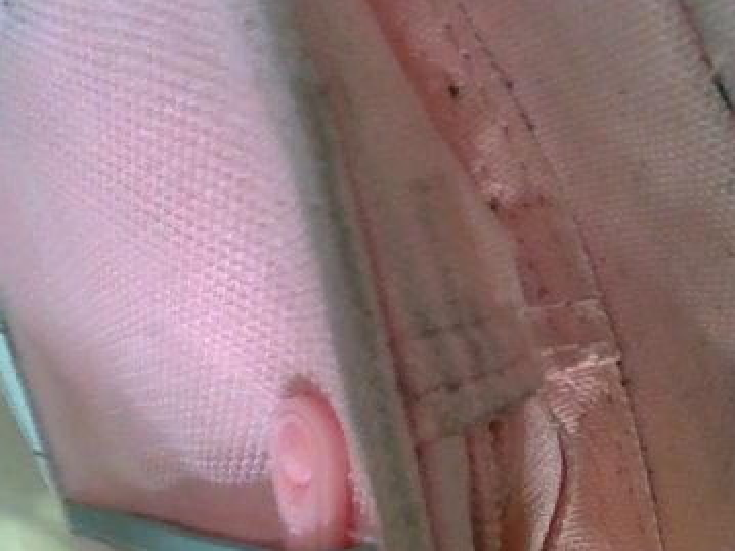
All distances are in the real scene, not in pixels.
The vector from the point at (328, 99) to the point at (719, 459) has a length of 6.8 cm.
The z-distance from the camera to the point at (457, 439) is 8.0 cm.
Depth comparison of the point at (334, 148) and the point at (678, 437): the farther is the point at (678, 437).
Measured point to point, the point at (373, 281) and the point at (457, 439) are 1.8 cm apart.
